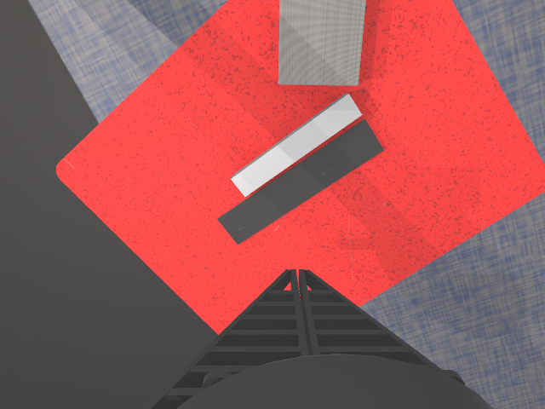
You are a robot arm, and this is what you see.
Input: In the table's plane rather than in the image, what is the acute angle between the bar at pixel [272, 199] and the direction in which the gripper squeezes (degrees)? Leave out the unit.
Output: 36
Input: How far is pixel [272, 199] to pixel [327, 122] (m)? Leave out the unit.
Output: 0.091
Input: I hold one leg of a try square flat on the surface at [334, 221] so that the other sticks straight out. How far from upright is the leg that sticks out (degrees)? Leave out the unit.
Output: 0
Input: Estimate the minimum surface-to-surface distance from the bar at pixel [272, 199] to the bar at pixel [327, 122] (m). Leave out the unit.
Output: 0.005
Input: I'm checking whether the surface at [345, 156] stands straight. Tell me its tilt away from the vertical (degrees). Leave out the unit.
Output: 90
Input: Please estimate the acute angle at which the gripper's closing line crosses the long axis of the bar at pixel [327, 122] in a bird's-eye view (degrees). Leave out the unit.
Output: 37
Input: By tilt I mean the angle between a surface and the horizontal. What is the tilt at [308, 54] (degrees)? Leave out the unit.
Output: 0
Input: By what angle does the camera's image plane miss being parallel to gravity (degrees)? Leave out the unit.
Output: 71
